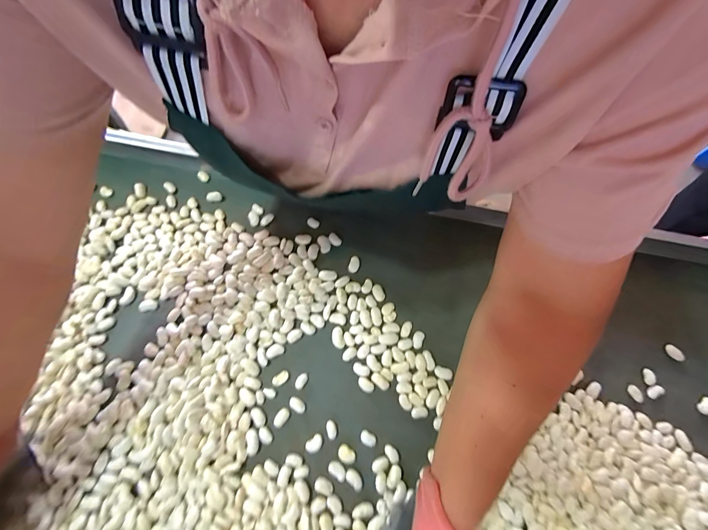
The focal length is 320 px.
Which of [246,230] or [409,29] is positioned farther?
[246,230]

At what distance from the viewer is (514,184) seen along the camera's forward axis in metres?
0.224

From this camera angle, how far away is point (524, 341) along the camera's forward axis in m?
0.249

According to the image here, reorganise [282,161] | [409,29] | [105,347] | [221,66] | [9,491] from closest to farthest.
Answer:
[409,29]
[221,66]
[282,161]
[9,491]
[105,347]

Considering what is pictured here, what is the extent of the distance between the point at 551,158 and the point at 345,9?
0.462 ft

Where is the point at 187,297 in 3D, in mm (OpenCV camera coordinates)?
(-215, 42, 413)

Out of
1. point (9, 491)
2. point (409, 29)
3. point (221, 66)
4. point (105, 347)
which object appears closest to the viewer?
point (409, 29)

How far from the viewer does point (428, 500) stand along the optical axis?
10.79 inches

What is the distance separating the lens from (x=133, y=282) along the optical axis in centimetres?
41.9

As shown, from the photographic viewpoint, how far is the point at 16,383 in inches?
11.40

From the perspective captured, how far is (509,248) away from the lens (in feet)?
0.875

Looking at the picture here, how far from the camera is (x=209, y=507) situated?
341 millimetres

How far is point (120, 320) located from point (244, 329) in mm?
161

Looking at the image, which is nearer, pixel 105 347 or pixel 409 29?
pixel 409 29

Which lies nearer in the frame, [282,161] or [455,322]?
[282,161]

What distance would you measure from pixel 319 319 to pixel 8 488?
0.338 meters

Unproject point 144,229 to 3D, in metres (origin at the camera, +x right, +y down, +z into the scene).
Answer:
(-0.290, -0.049, 0.442)

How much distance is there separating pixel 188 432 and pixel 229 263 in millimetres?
204

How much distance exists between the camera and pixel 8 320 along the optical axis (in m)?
0.263

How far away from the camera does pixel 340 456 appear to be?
1.183 feet

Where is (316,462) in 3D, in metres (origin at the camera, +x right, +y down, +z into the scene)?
(-0.042, 0.221, 0.359)

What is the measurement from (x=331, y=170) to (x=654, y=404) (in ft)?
1.544

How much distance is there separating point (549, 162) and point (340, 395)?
0.318 metres
